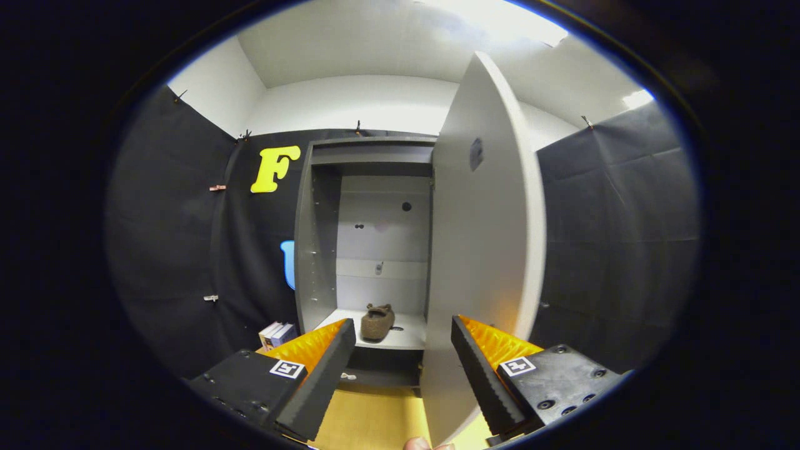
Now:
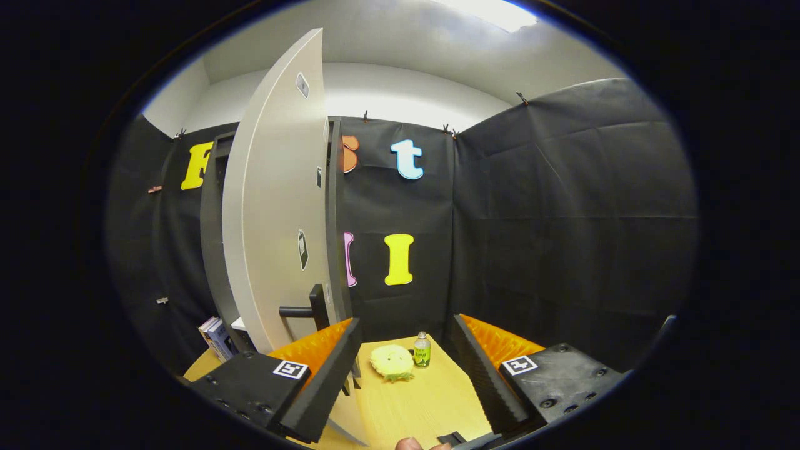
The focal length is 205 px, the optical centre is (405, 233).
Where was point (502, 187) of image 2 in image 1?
[573, 211]
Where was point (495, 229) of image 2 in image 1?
[565, 252]
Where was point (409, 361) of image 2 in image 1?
hidden
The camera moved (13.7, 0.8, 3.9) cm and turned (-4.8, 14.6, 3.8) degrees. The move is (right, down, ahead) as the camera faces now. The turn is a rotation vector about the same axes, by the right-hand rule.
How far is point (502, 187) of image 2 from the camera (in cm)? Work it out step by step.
Match in image 1: (573, 211)
Lens distortion: too large to triangulate
Depth ~ 88.0 cm
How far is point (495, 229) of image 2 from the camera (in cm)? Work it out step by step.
Match in image 1: (565, 252)
Lens distortion: too large to triangulate
Depth ~ 93.2 cm
